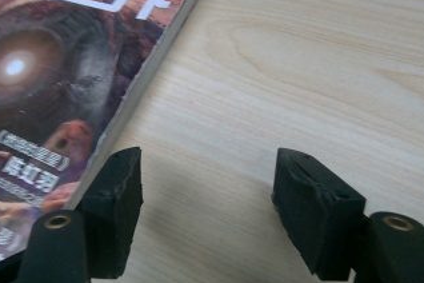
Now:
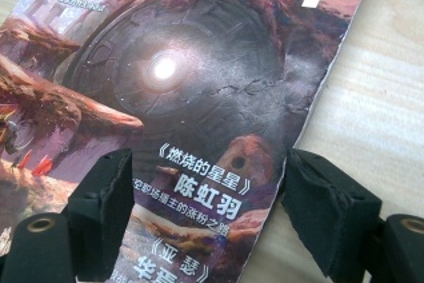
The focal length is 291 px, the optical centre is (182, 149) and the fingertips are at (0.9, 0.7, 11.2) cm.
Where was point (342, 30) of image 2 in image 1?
[158, 36]
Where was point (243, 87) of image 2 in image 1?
[77, 82]
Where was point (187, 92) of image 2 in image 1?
[31, 87]
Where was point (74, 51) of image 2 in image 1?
out of view
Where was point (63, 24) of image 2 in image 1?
out of view
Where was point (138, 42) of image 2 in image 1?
out of view
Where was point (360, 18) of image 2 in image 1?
[183, 40]
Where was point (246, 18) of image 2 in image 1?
[90, 26]
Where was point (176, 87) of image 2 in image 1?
[22, 82]
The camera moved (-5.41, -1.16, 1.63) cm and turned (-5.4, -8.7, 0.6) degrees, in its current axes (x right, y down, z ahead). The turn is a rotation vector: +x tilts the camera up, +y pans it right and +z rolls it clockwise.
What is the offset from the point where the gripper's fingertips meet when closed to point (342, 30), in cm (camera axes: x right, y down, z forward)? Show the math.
Same point in image 1: (158, 36)
Lens distortion: small
Corrected for the turn = (158, 36) rotated by (5.4, 8.7, -0.6) degrees = (201, 3)
Disparity in x = 201 - 342 = -141 px
Pixels from centre = 201 - 182 = 19 px
Depth = (focal length × move right - pixels from centre × move ahead) / disparity = (291 × (-5.41) - 19 × 1.63) / (-141) = (-1574.31 - 30.97) / (-141) = -1605.28 / (-141) = 11.4 cm
Right of the camera = (x - centre x) × depth / focal length = (342 - 182) × 11.4 / 291 = 6.3 cm
Down from the camera = (y - centre y) × depth / focal length = (30 - 149) × 11.4 / 291 = -4.7 cm
From the fingertips = (right, down, depth) - fingertips = (6.3, -4.7, 11.4) - (0.9, 0.7, 11.2) = (5.4, -5.4, 0.2) cm
Between the fingers? no
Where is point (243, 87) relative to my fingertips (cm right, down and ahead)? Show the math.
Same point in image 1: (77, 82)
Lens distortion: small
Corrected for the turn = (77, 82) rotated by (5.4, 8.7, -0.6) degrees = (122, 57)
Disparity in x = 122 - 243 = -121 px
Pixels from centre = 122 - 182 = -60 px
Depth = (focal length × move right - pixels from centre × move ahead) / disparity = (291 × (-5.41) - (-60) × 1.63) / (-121) = (-1574.31 - (-97.8)) / (-121) = -1476.51 / (-121) = 12.2 cm
Right of the camera = (x - centre x) × depth / focal length = (243 - 182) × 12.2 / 291 = 2.6 cm
Down from the camera = (y - centre y) × depth / focal length = (87 - 149) × 12.2 / 291 = -2.6 cm
From the fingertips = (right, down, depth) - fingertips = (2.6, -2.6, 12.2) - (0.9, 0.7, 11.2) = (1.7, -3.3, 1.0) cm
Between the fingers? no
